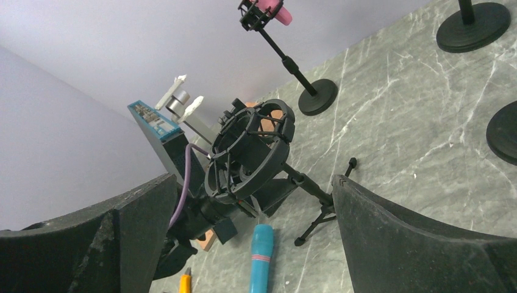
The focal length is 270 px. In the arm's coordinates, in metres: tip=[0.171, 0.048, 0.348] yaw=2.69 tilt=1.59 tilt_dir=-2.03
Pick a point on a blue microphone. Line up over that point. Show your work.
Blue microphone: at (263, 234)
Where the gripper would land: (427, 290)
Error right in the picture: about -0.248 m
Error up in the picture: about 0.130 m
Picture right, in the arm's axes = (cos(yaw), sin(yaw)) = (cos(2.69), sin(2.69)) = (-0.900, 0.436)
Picture up, in the arm's axes = (-sin(yaw), cos(yaw)) = (-0.436, -0.900)
Move = error right * picture right + error up * picture up = -0.248 * (-0.900, 0.436) + 0.130 * (-0.436, -0.900) = (0.167, -0.225) m
Target = tip + move = (0.171, 0.048) + (0.167, -0.225) = (0.338, -0.177) m
Length of the move = sqrt(0.167^2 + (-0.225)^2) = 0.280 m
Lined up already (within 0.02 m)? 0.280 >= 0.02, so no
